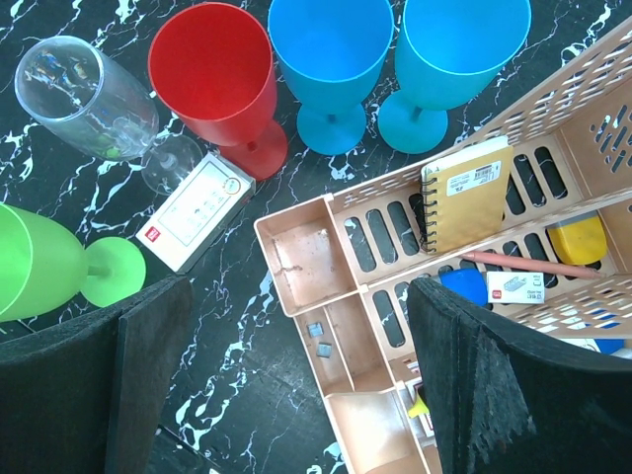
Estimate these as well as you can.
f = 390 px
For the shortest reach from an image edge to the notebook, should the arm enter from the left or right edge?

Right.

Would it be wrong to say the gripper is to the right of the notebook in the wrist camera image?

Yes.

